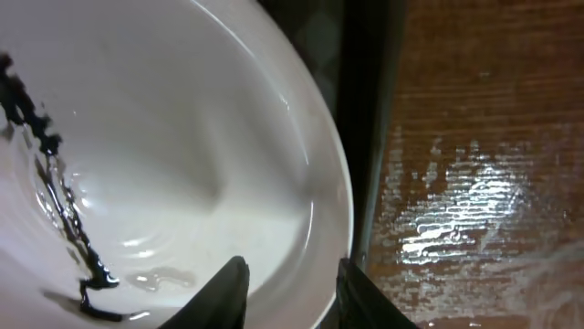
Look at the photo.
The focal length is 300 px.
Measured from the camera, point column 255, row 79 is 9.2 cm away.
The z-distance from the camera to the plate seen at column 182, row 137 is 10.2 cm.
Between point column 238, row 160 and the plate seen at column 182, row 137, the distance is 2.1 cm.
